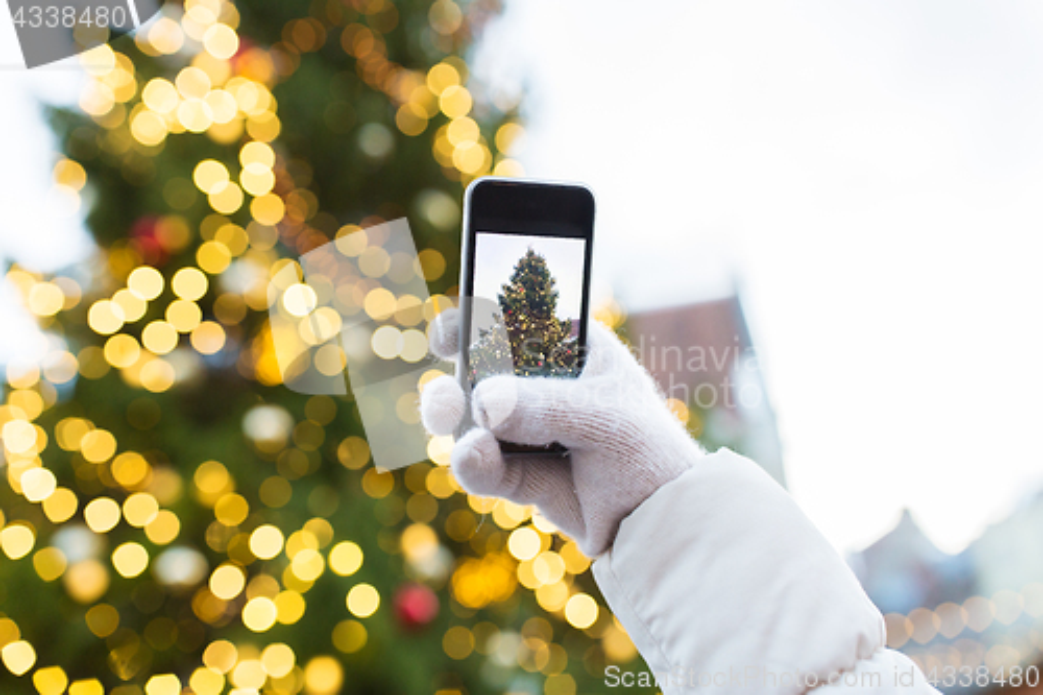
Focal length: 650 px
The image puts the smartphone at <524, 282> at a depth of 11.9 inches.
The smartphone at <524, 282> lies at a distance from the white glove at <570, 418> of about 2.7 inches.
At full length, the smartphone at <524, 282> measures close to 5.0 inches.
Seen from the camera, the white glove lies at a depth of 10.6 inches.
